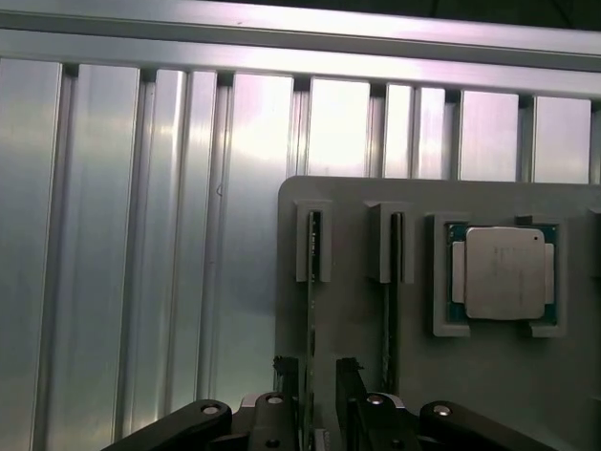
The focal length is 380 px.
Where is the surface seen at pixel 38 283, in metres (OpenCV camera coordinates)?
(-0.131, 0.029, 0.186)

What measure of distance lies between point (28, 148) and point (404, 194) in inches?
7.56

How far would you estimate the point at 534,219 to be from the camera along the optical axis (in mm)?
178

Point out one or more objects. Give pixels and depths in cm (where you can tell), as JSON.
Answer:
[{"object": "grey holder", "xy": [354, 310], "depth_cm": 18.4}, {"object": "ram", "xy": [312, 315]}]

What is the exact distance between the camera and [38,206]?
18.8 cm

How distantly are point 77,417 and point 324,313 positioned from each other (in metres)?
0.133

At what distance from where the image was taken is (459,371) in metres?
0.184

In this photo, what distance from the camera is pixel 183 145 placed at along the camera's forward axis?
193 millimetres

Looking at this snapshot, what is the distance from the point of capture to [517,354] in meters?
0.186

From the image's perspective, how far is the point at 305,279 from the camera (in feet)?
0.536

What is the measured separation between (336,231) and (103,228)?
0.385 ft

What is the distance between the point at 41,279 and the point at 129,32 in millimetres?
134

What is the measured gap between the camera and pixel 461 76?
0.200 metres

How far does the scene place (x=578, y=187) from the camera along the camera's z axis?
193 millimetres

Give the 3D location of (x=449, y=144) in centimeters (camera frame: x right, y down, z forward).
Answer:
(7.9, -4.3, 19.9)
